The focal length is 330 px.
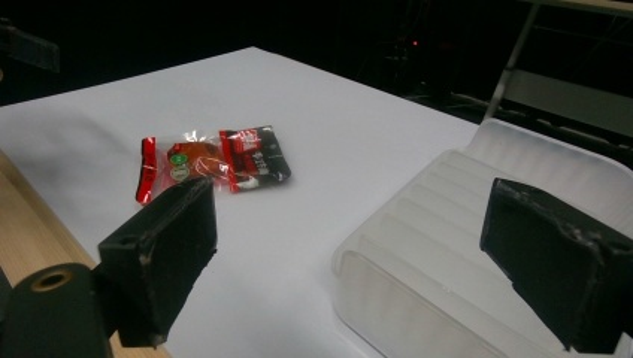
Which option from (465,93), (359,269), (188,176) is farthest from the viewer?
(465,93)

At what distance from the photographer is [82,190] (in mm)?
336

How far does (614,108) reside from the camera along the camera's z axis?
136.1 cm

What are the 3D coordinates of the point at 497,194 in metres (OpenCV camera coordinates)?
(0.047, 0.004, 0.083)

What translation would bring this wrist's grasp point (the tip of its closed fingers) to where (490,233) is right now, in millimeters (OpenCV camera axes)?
(39, 8, -25)

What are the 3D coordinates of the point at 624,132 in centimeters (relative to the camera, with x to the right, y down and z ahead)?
(132.0, -20.0, 137.9)

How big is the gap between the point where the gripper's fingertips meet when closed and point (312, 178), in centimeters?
26.4

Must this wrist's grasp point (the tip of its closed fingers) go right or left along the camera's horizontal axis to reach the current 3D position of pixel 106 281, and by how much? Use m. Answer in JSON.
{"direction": "left", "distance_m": 0.048}

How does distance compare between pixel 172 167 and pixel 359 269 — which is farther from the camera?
pixel 172 167

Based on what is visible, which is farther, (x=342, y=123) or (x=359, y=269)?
(x=342, y=123)

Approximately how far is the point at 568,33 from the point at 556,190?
1514 mm

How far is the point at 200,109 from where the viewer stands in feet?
1.62

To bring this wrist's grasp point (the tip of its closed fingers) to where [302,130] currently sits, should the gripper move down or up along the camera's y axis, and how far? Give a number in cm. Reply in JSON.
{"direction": "up", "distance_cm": 7.5}

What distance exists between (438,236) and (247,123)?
0.33 metres

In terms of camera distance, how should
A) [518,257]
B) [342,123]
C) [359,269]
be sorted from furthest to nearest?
[342,123] > [359,269] > [518,257]

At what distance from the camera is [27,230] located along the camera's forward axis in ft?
1.03

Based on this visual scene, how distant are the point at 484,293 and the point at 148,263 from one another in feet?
0.68

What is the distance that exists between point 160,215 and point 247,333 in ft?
0.63

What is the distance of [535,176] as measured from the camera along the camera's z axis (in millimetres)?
303

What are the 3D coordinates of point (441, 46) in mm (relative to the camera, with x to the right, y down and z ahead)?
(783, -824, 2019)

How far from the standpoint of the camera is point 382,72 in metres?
1.81

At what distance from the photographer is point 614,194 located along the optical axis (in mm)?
254

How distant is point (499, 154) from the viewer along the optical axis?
0.32 meters

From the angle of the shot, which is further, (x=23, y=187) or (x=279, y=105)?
(x=279, y=105)

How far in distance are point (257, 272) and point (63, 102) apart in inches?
17.37

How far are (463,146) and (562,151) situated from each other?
16.7 cm

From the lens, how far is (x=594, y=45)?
4.558ft
